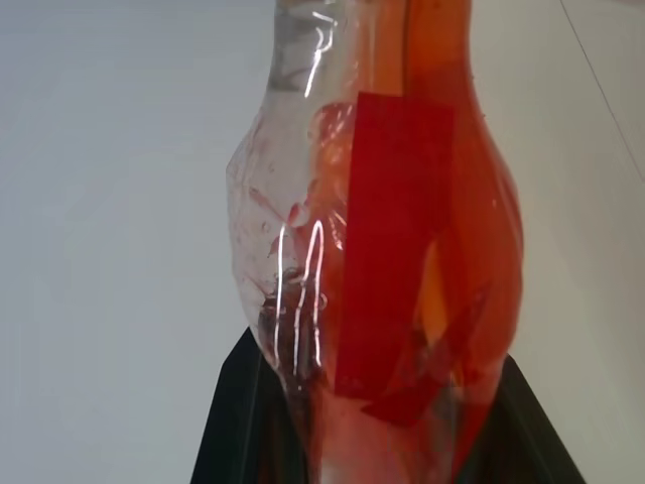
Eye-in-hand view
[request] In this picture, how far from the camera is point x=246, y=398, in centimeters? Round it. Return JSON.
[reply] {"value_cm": 6}
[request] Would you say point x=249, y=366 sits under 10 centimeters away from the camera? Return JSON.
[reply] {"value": true}
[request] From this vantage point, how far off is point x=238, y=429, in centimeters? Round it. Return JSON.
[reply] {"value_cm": 6}
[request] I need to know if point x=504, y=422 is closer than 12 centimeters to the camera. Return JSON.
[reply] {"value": true}
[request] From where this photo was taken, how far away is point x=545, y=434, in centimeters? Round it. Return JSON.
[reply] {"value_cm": 6}
